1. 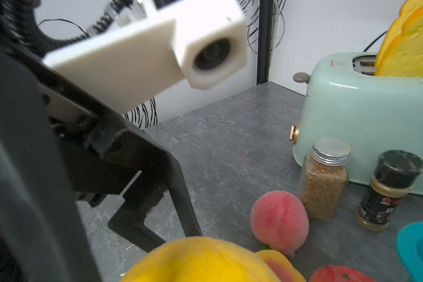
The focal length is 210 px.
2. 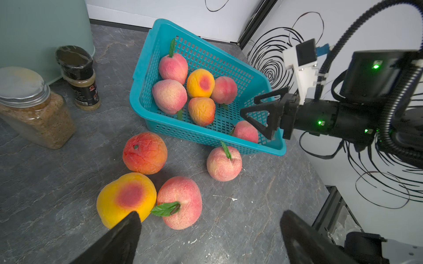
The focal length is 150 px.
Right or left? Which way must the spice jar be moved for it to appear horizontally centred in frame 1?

left

